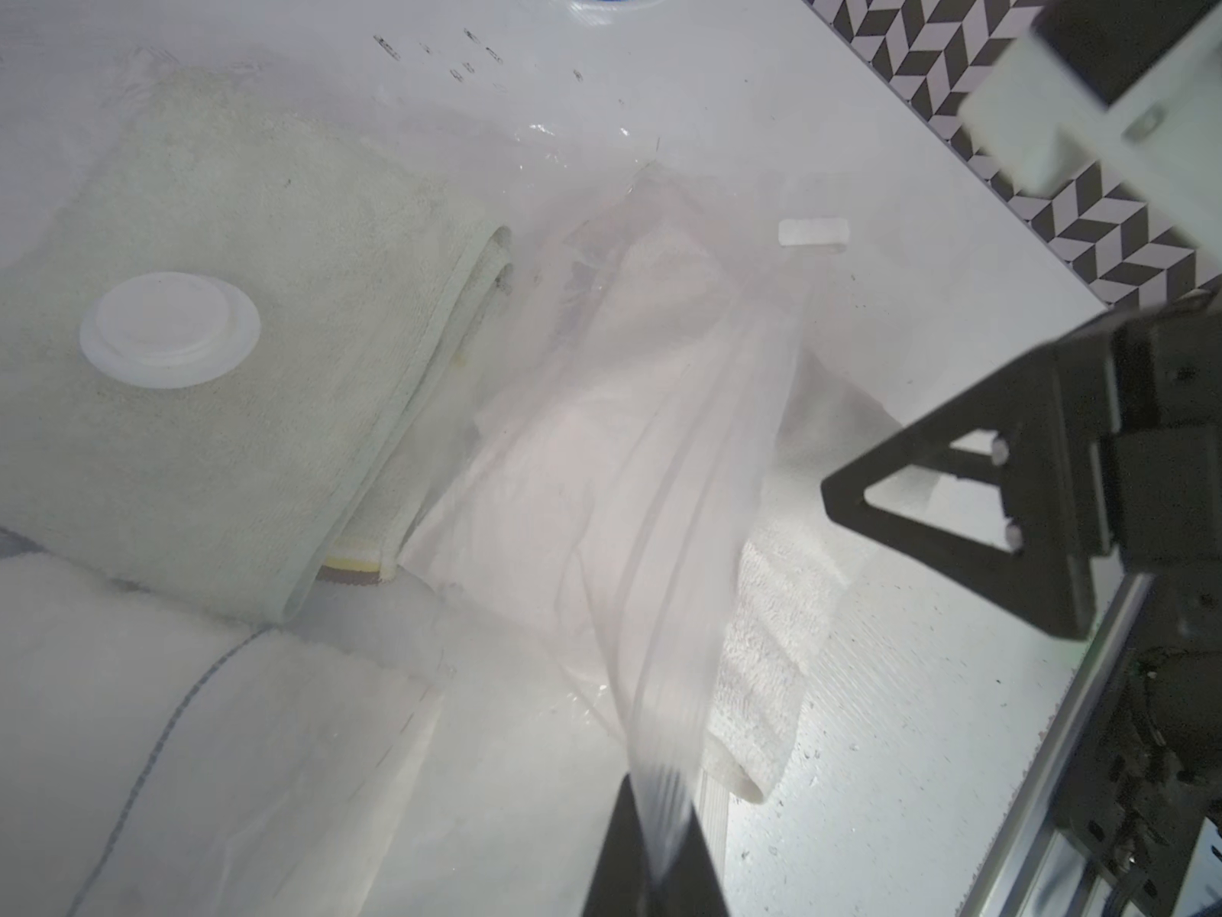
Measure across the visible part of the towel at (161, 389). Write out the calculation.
Actual size: about 22.0 cm
Opposite edges: (82, 561), (290, 114)
Apparent size = sqrt((290 - 82)^2 + (561 - 114)^2) = 493 px
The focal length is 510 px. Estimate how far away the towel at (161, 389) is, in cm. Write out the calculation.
Depth = focal length * actual size / apparent size = 510 * 22.0 / 493 = 22.8 cm
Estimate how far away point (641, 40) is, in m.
0.371
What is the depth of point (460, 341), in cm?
24.9
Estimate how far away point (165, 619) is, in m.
0.188
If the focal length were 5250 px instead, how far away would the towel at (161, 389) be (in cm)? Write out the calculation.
Depth = focal length * actual size / apparent size = 5250 * 22.0 / 493 = 234.3 cm
